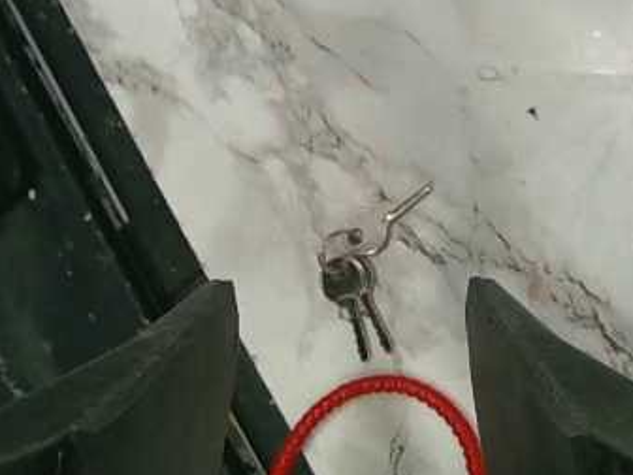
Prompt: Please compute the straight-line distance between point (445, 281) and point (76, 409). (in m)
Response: 0.147 metres.

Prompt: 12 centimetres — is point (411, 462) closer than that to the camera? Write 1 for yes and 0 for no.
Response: 0

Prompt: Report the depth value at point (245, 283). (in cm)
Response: 24.8 centimetres.

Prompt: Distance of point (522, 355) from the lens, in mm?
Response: 99 millimetres.

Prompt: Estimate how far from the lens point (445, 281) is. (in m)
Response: 0.219 metres.

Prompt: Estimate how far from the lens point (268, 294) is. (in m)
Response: 0.245 metres.

